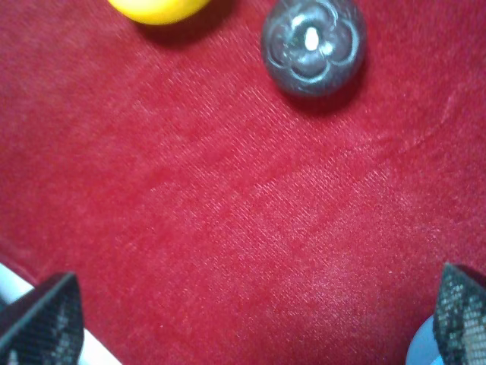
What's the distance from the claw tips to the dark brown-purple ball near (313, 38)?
Approximately 16.2 cm.
